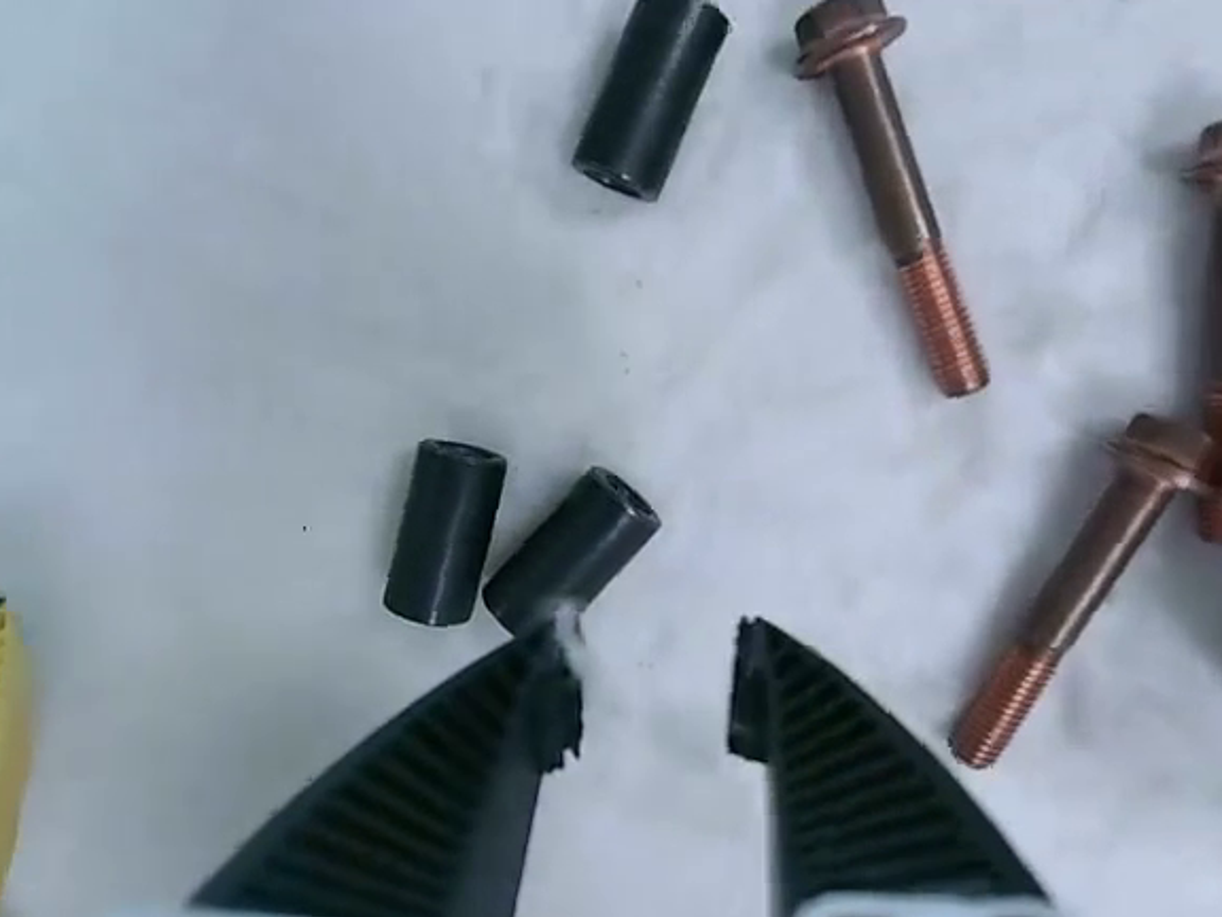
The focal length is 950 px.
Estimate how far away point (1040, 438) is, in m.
0.186
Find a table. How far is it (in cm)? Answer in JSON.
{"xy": [196, 255], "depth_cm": 19.8}
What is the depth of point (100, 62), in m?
0.195
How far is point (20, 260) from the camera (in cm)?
20.2
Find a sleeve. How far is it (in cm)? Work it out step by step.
Location: (571, 552)
Opposite edges: (505, 629), (632, 489)
Size in the image = sqrt((632 - 505)^2 + (629 - 489)^2) = 189 px
Real size ≈ 3.7 cm
Distance from the camera = focal length * real size / size in the image = 950 * 3.7 / 189 = 18.6 cm
